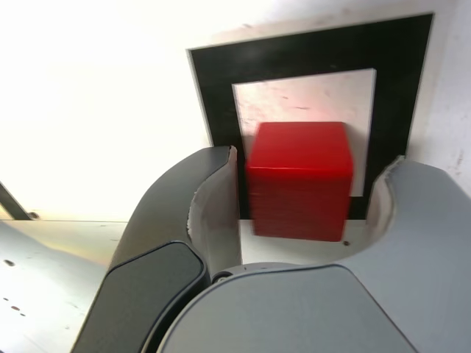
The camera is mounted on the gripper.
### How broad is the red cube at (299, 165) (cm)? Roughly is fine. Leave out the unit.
4

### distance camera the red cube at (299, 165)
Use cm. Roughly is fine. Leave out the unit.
11

